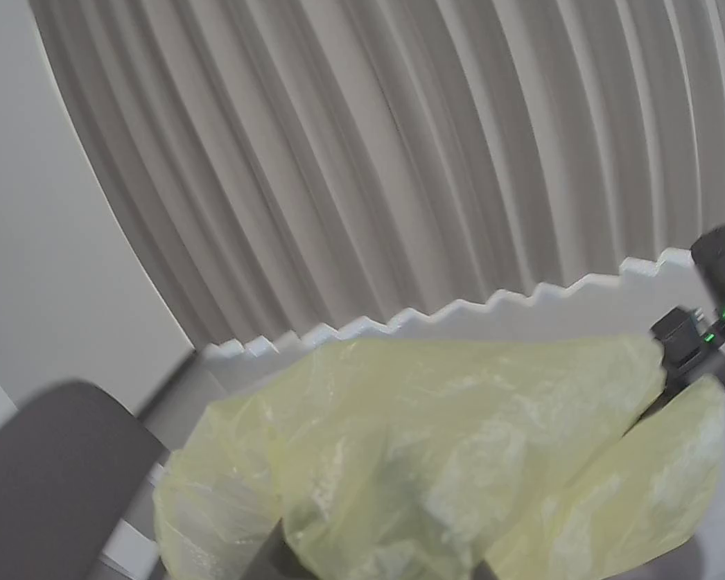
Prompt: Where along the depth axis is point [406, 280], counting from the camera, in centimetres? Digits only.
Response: 159

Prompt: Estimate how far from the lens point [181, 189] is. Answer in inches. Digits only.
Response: 63

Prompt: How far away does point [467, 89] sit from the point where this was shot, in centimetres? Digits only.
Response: 109

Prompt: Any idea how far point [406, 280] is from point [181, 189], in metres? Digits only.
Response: 1.18

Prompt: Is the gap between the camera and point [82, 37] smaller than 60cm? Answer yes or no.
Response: No

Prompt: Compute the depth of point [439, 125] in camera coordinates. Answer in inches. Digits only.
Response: 48

